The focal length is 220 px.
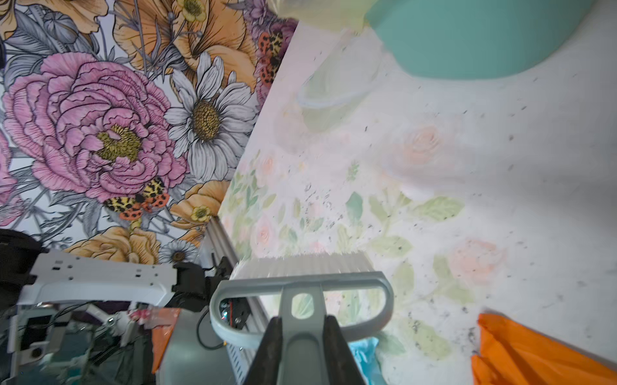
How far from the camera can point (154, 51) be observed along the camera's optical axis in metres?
0.549

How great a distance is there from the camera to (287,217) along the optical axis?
0.461 m

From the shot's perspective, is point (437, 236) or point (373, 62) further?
point (373, 62)

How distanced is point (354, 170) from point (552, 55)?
0.235 meters

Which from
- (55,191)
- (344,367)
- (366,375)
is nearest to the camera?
(344,367)

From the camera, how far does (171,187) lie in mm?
672

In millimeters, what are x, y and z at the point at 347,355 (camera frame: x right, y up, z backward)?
(12, -46, -63)

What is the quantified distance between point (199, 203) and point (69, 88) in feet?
1.278

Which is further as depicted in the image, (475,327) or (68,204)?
(68,204)

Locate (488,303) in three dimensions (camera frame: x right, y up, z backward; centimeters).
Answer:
(17.3, -10.0, -20.8)

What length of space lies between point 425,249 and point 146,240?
786mm

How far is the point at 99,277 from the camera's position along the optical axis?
0.333m

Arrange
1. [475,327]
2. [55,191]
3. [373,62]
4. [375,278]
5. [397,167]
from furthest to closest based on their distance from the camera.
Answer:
[55,191] → [373,62] → [397,167] → [475,327] → [375,278]

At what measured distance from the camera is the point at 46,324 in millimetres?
285

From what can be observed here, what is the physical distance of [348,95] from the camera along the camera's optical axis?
43.1 centimetres

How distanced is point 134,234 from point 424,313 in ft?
2.583

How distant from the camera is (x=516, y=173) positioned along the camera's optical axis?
22.3 centimetres

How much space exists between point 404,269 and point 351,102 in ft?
0.956

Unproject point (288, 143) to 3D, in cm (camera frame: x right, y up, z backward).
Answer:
(-5.1, 11.1, -53.8)

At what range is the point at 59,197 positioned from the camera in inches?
21.11

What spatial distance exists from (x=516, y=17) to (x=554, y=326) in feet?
0.788

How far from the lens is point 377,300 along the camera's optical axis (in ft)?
0.921

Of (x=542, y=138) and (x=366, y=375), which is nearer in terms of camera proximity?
(x=542, y=138)
